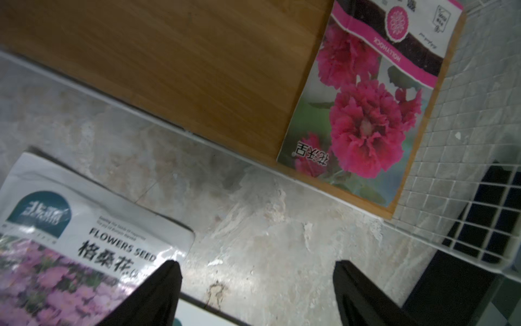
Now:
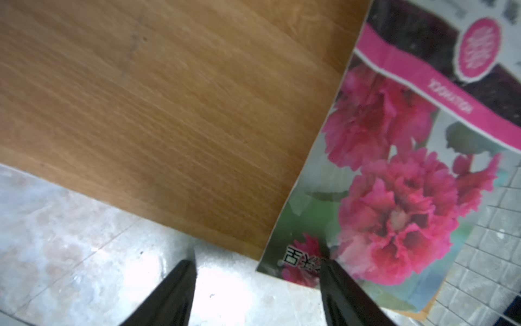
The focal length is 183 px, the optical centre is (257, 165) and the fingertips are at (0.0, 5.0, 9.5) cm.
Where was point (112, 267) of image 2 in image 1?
[196, 167]
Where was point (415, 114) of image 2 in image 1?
[368, 57]
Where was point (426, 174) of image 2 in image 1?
[380, 98]
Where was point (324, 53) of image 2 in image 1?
[307, 25]
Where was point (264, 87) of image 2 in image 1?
[270, 47]
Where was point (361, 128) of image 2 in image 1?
[338, 62]
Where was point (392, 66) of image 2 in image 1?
[352, 27]
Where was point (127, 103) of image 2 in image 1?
[185, 55]
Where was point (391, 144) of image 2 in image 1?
[356, 74]
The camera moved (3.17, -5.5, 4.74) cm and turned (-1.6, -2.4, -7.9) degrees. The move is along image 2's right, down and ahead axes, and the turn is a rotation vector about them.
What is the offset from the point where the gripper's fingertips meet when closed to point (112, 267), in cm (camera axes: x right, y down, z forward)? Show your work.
In image 1: (196, 167)
Lens distortion: small
Corrected for the turn = (196, 167) rotated by (1.6, 2.4, 7.9) degrees = (205, 154)
Parallax in y = 154 − 267 = -113 px
Pixels from centre = 154 − 165 = -11 px
Depth = (focal length × move down − pixels from centre × move ahead) / parallax = (183 × (-5.5) − (-11) × 4.74) / (-113) = (-1006.5 − (-52.14)) / (-113) = -954.36 / (-113) = 8.4 cm
Right of the camera ≈ -6.6 cm
Down from the camera ≈ 4.4 cm
From the fingertips = (right, down, depth) − fingertips = (-6.6, 4.4, 8.4) − (0.0, 5.0, 9.5) = (-6.6, -0.6, -1.1) cm
Would the fingertips close on that exact spot? no
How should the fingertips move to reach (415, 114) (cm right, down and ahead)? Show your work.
In image 1: (368, 57)
Lens distortion: small, but non-square pixels can throw off triangulation
Estimated depth ≈ 8.1 cm
Right of the camera ≈ 7.0 cm
Down from the camera ≈ -2.1 cm
From the fingertips = (right, down, depth) − fingertips = (7.0, -2.1, 8.1) − (0.0, 5.0, 9.5) = (7.0, -7.1, -1.4) cm
Would the fingertips close on that exact spot? no
